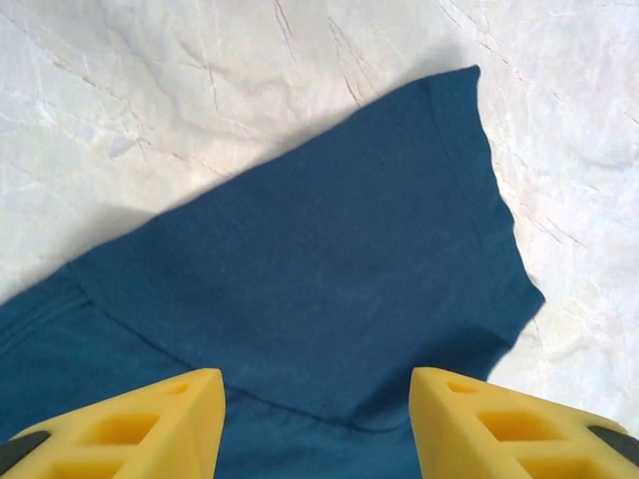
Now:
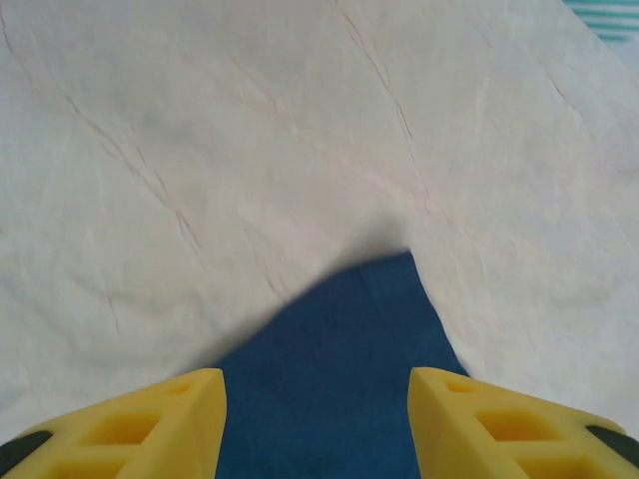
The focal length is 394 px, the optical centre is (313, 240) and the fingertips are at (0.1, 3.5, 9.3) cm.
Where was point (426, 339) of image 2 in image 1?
[476, 166]
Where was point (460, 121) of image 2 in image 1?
out of view
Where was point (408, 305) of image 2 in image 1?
[464, 129]
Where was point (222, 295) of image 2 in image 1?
[306, 86]
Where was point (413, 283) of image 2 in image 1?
[470, 109]
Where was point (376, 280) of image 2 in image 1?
[440, 95]
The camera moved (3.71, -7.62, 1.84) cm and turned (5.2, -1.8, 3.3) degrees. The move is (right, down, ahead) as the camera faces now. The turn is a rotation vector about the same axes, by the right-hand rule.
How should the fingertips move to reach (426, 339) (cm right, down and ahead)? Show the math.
In image 1: (476, 166)
Lens distortion: small
With the camera's turn undone = (476, 166) rotated by (-5.2, 1.8, -3.3) degrees = (485, 192)
Shift in y = 192 − 339 = -147 px
Pixels from centre = 192 − 240 = -48 px
Depth = (focal length × move down − pixels from centre × move ahead) / shift = (394 × (-7.62) − (-48) × 1.84) / (-147) = (-3002.28 − (-88.32)) / (-147) = -2913.96 / (-147) = 19.8 cm
Right of the camera = (x − centre x) × depth / focal length = (426 − 313) × 19.8 / 394 = 5.7 cm
Down from the camera = (y − centre y) × depth / focal length = (339 − 240) × 19.8 / 394 = 5.0 cm
From the fingertips = (right, down, depth) − fingertips = (5.7, 5.0, 19.8) − (0.1, 3.5, 9.3) = (5.6, 1.5, 10.5) cm
Between the fingers? no
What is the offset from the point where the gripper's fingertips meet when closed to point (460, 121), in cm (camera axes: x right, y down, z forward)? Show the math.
In image 1: out of view, so can't triangulate
Estimated depth ≈ 19.8 cm
Right of the camera ≈ 7.5 cm
Down from the camera ≈ -6.1 cm
From the fingertips = (right, down, depth) − fingertips = (7.5, -6.1, 19.8) − (0.1, 3.5, 9.3) = (7.4, -9.6, 10.5) cm
Between the fingers? no
